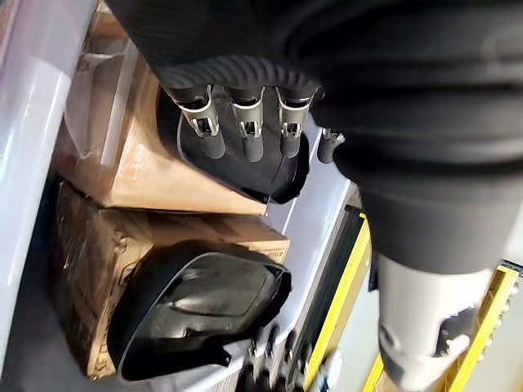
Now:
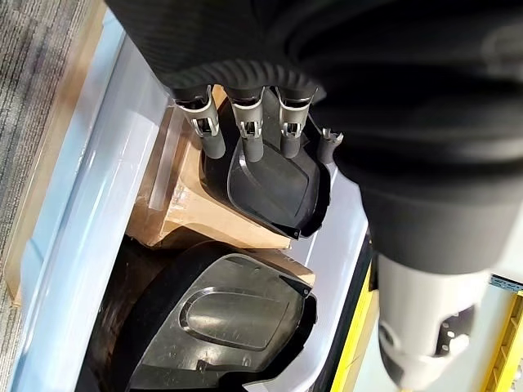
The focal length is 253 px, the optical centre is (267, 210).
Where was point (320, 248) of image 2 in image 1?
[298, 217]
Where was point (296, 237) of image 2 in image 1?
[265, 201]
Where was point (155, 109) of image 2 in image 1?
[65, 46]
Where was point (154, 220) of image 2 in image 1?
[106, 177]
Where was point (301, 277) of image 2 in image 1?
[275, 243]
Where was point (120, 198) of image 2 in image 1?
[31, 143]
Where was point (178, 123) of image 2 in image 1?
[129, 73]
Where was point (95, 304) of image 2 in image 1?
[15, 252]
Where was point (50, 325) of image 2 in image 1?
out of view
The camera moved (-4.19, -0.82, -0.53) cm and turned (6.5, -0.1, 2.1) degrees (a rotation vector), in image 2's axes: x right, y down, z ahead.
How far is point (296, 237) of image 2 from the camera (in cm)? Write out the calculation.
Match in image 1: (265, 201)
Lens distortion: small
Corrected for the turn = (265, 201) rotated by (-6.5, 0.1, -2.1) degrees = (266, 230)
Disparity in x = 266 − 296 = -30 px
Pixels from centre = 266 − 267 = -1 px
Depth = (focal length × move right − pixels from centre × move ahead) / disparity = (253 × (-4.19) − (-1) × (-0.53)) / (-30) = (-1060.07 − 0.53) / (-30) = -1060.6 / (-30) = 35.4 cm
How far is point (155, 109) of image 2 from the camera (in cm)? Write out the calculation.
Match in image 1: (65, 46)
Lens distortion: small
Corrected for the turn = (65, 46) rotated by (-6.5, 0.1, -2.1) degrees = (73, 91)
Disparity in x = 73 − 155 = -82 px
Pixels from centre = 73 − 267 = -194 px
Depth = (focal length × move right − pixels from centre × move ahead) / disparity = (253 × (-4.19) − (-194) × (-0.53)) / (-82) = (-1060.07 − 102.82) / (-82) = -1162.89 / (-82) = 14.2 cm
